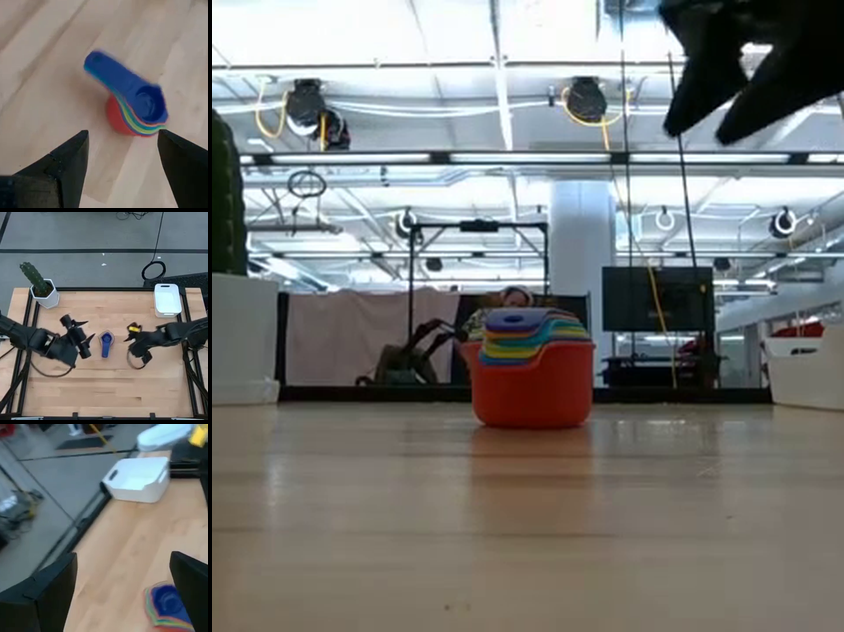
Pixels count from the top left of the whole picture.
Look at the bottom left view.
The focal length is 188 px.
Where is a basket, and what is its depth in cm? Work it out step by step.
Pixel: (139, 479)
Endpoints: (101, 481), (168, 479)
Size in the image = √((168 − 101)² + (481 − 479)²) = 67 px
Real size ≈ 22.2 cm
Depth = focal length × real size ÷ size in the image = 188 × 22.2 ÷ 67 = 62.3 cm
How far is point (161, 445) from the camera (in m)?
1.29
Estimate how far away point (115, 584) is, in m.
0.45
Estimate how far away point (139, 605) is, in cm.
39.7
